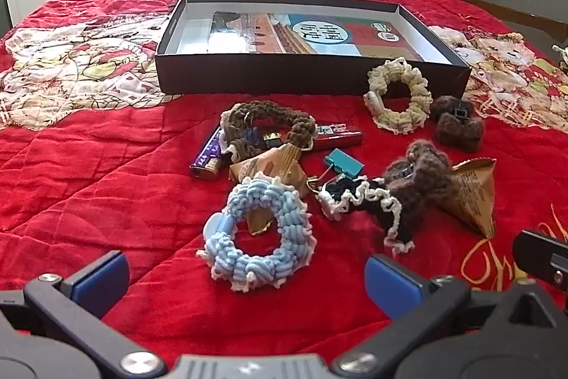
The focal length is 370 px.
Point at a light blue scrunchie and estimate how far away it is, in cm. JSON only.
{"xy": [245, 271], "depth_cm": 18.7}
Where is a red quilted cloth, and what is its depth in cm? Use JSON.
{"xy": [10, 205], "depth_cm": 23.9}
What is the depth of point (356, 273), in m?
0.203
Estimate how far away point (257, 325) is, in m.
0.181
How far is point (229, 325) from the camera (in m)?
0.181
